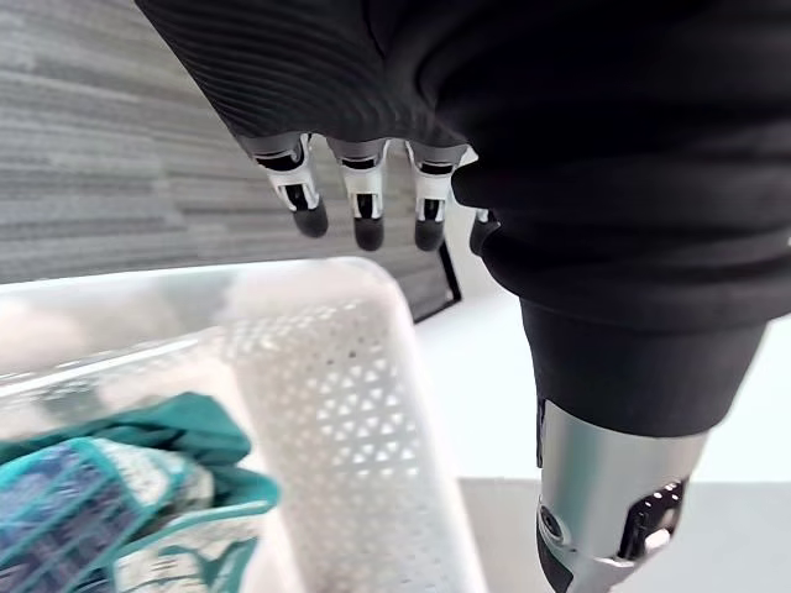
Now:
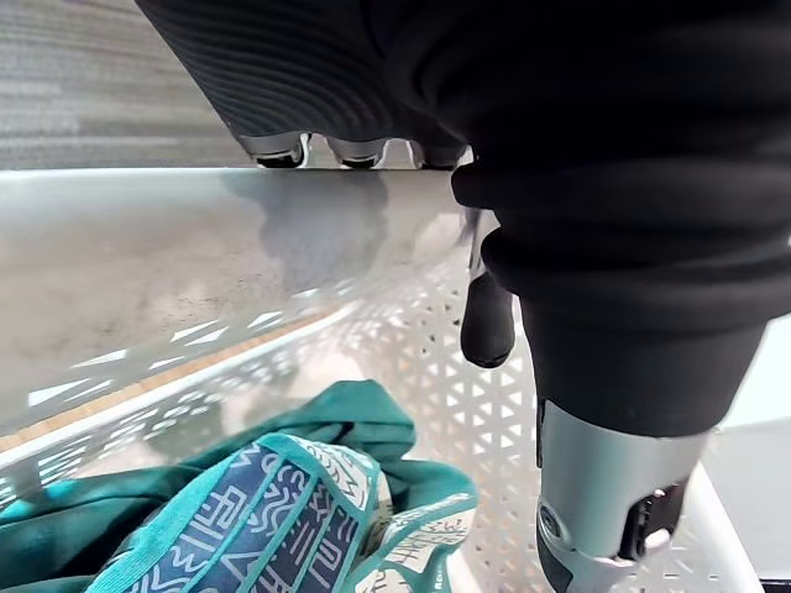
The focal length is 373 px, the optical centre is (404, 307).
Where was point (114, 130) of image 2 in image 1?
[72, 74]
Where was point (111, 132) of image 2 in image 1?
[68, 76]
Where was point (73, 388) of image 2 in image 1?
out of view
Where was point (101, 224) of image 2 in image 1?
out of view
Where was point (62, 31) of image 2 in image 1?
out of view
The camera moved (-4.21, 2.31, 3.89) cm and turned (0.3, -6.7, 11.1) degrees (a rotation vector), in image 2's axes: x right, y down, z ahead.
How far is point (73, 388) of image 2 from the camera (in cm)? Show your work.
In image 1: out of view, so can't triangulate
Estimated depth ≈ 6.0 cm
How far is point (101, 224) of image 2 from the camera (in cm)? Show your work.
In image 1: out of view, so can't triangulate
Estimated depth ≈ 5.4 cm
